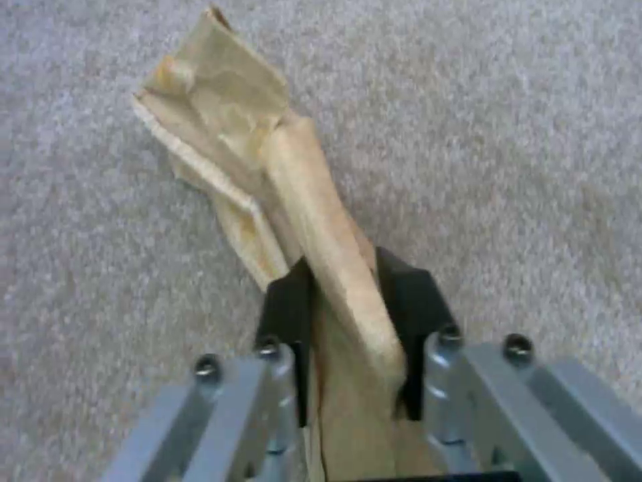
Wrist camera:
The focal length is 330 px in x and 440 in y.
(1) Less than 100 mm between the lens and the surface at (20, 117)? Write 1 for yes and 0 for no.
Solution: 0
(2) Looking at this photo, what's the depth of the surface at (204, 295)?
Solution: 151 mm
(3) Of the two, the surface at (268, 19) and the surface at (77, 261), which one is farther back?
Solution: the surface at (268, 19)
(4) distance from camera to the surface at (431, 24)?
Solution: 219 mm
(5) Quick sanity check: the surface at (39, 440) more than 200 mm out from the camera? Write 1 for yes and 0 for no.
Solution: 0
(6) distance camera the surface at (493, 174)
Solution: 178 mm
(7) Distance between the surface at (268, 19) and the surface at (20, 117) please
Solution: 151 mm
